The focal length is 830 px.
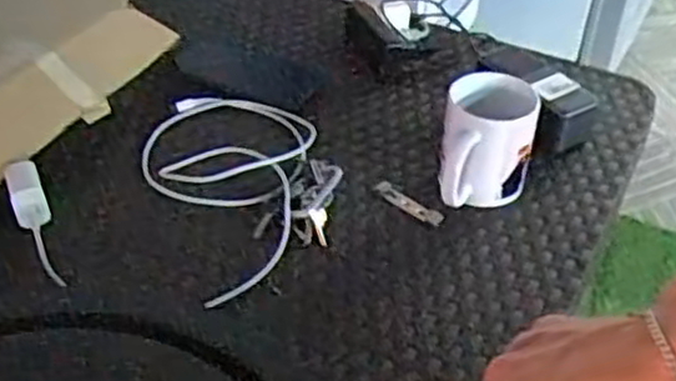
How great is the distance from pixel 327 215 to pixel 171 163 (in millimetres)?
162

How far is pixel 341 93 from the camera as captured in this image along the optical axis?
2.863 ft

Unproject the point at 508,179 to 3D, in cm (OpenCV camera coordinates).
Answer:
(15.4, -1.0, 75.5)

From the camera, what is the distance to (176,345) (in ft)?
2.001

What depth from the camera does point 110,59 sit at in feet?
2.810

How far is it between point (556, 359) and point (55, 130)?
21.84 inches

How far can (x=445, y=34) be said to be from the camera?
3.260ft

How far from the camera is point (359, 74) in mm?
901

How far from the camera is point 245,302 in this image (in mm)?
663

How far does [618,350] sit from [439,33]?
0.683m

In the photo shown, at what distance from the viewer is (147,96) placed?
833 millimetres

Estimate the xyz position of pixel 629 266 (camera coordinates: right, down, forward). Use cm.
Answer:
(58.1, 15.2, 167.5)

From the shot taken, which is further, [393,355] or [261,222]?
[261,222]

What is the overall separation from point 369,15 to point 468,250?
1.104ft

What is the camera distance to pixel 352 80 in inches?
35.08

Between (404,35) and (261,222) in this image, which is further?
(404,35)

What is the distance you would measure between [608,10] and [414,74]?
0.890 m

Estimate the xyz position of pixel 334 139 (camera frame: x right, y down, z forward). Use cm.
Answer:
(-0.3, -5.1, 82.3)

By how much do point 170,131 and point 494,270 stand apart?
13.46 inches

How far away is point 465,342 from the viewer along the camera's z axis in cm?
65.3

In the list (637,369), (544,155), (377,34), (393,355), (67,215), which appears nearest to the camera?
(637,369)

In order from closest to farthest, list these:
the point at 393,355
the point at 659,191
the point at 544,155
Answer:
the point at 393,355 < the point at 544,155 < the point at 659,191

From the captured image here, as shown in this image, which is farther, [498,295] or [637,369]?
[498,295]
